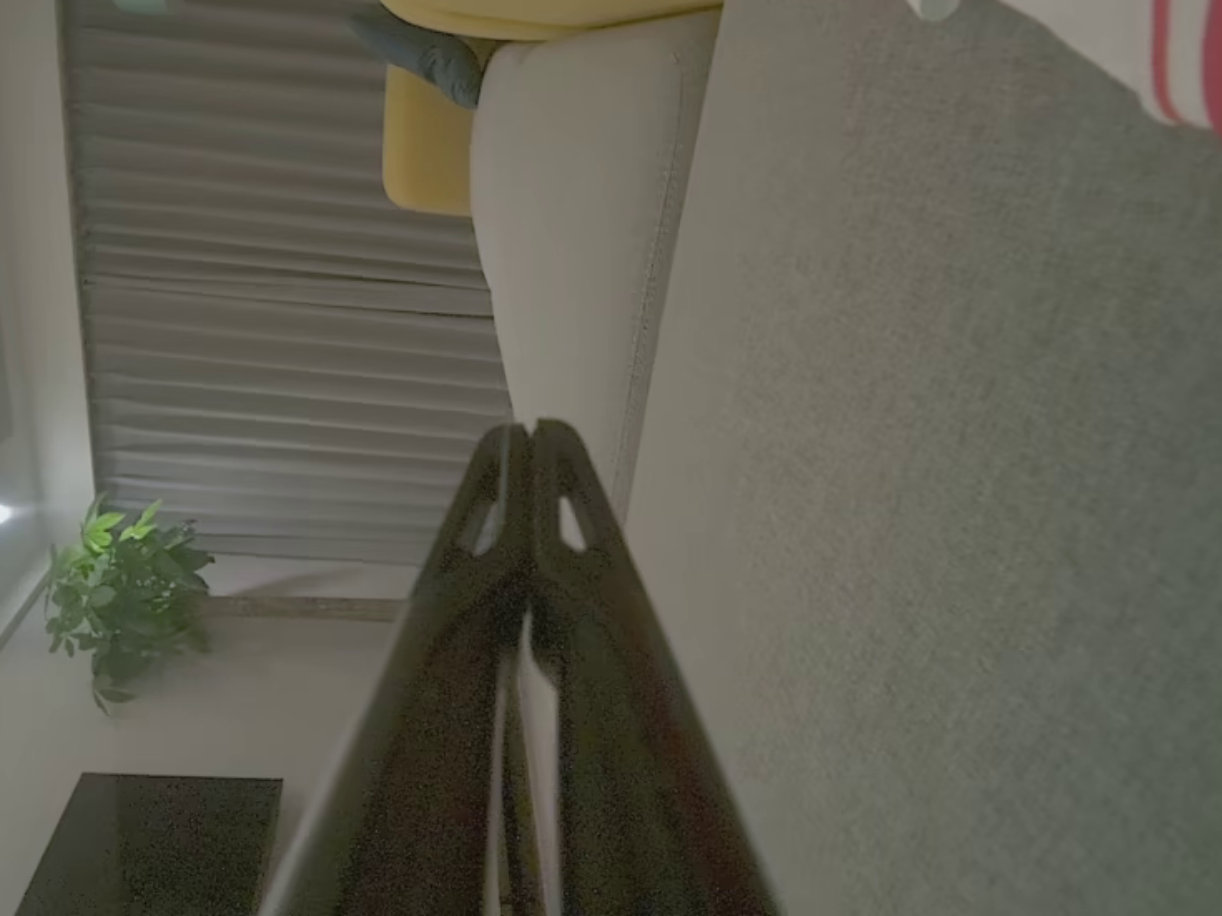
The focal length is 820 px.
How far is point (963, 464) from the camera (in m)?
0.177
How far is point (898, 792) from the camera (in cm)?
19.1
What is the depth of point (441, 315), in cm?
394.5
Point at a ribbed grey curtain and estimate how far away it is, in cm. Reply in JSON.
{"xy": [273, 266], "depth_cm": 378.7}
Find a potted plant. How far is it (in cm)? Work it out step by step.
Location: (123, 592)
Endpoints: (82, 525), (167, 657)
Span in pixels = sqrt((167 - 82)^2 + (657 - 525)^2) = 157 px
Real span ≈ 68.8 cm
Distance from the camera = focal length * real span / span in pixels = 820 * 68.8 / 157 = 359.3 cm
